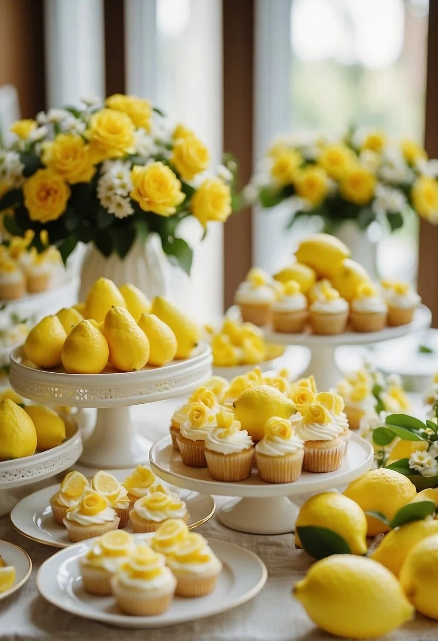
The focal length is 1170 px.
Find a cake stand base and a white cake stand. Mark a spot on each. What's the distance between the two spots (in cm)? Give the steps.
Cake stand base: pixel (259, 515), depth ≈ 147.4 cm
White cake stand: pixel (255, 492), depth ≈ 134.0 cm
Gap in the image plane ≈ 5.0 cm
Depth gap = 147.4 − 134.0 = 13.4 cm
Straight-line distance = √(gap in the image plane² + depth gap²) = √(5.0² + 13.4²) = 14.3 cm
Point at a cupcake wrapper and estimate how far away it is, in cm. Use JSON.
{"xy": [229, 465], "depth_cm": 135.2}
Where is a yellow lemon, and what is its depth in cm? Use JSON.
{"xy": [381, 495], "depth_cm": 139.7}
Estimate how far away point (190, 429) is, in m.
1.398
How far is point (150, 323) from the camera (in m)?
1.504
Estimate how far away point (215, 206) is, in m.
1.750
